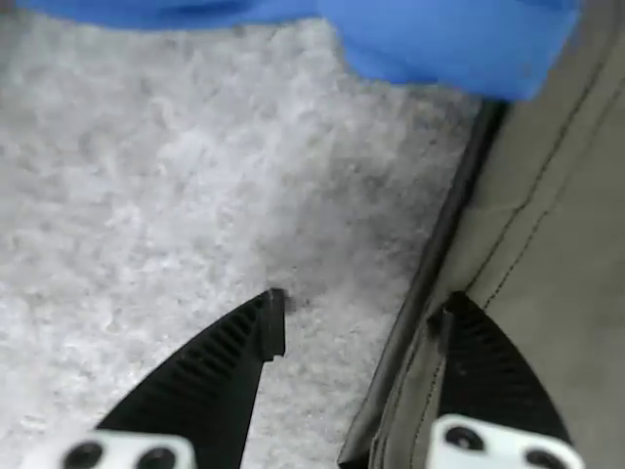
the point at (564, 85) z distance from camera:
0.087 meters.
measured distance the blue shirt at (439, 40) to the point at (174, 103):
0.056 meters.
Distance (the point at (527, 202), the point at (91, 306)):
0.114 meters.
the blue shirt at (439, 40) depth value:
0.056 meters.
